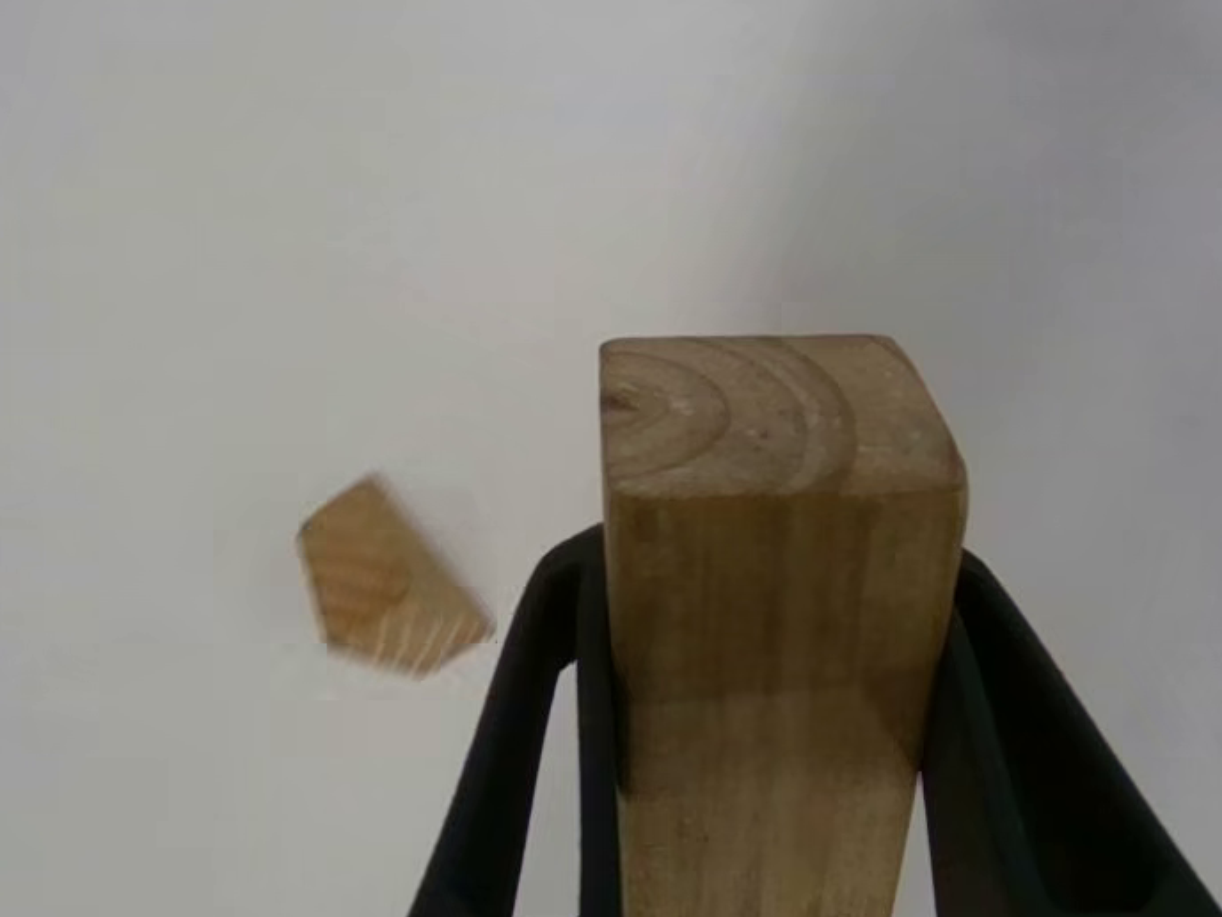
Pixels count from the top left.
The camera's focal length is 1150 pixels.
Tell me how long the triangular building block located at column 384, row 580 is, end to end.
4.8 centimetres
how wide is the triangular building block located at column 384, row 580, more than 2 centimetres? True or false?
True
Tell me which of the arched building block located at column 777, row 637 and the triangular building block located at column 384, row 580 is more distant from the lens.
The triangular building block
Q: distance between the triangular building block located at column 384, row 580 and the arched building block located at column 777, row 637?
17.7 centimetres
